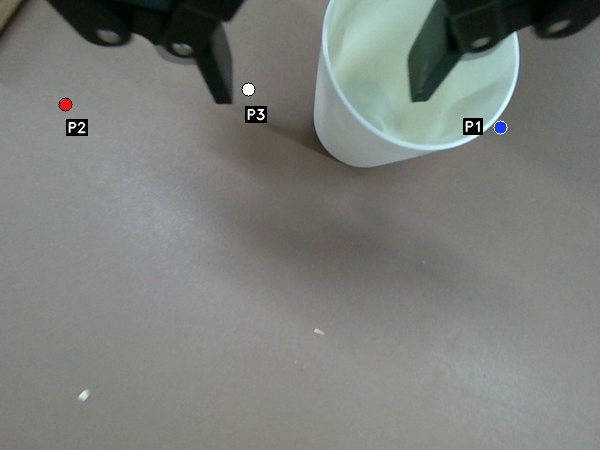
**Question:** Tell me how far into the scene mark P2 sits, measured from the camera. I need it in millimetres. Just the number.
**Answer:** 186

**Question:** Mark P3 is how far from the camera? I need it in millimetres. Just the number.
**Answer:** 198

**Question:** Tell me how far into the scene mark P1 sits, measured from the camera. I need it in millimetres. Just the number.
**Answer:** 217

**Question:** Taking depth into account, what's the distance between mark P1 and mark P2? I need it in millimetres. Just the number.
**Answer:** 245

